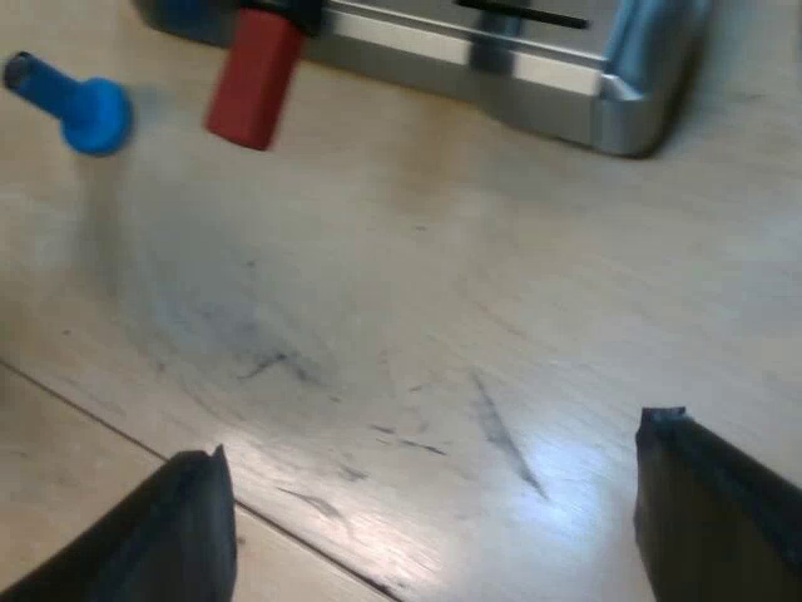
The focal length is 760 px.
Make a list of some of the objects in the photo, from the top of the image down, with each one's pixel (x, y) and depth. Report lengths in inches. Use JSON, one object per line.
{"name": "red block", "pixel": [248, 100], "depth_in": 10.8}
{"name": "blue plastic peg", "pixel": [94, 116], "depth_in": 18.8}

